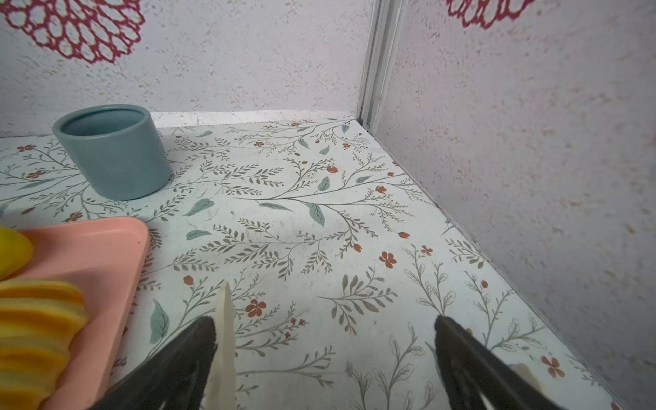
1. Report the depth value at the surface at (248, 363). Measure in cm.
The camera is 15.6 centimetres from the surface at (248, 363).
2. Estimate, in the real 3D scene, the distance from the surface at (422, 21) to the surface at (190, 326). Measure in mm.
Around 435 millimetres.
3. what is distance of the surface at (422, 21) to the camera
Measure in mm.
It's roughly 342 millimetres from the lens.
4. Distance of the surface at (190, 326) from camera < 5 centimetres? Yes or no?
no
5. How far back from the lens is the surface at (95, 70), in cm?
Roughly 34.6 centimetres.
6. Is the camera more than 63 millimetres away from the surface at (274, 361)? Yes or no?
yes
